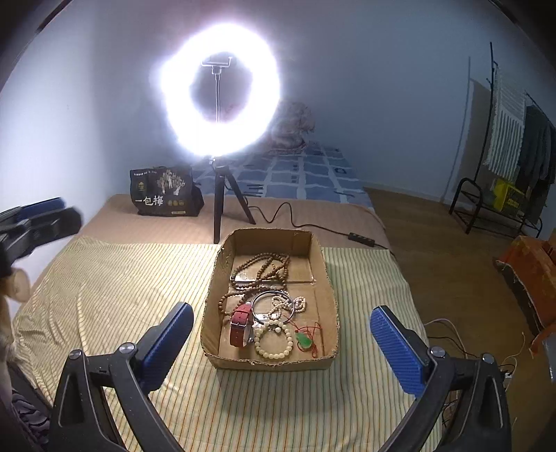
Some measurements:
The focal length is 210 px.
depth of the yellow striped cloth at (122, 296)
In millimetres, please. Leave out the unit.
338
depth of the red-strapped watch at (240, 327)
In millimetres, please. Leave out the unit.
255
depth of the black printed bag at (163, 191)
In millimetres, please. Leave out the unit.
551
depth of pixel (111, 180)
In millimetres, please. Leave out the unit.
645
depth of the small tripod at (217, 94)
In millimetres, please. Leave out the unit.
339
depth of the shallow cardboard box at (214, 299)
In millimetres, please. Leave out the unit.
308
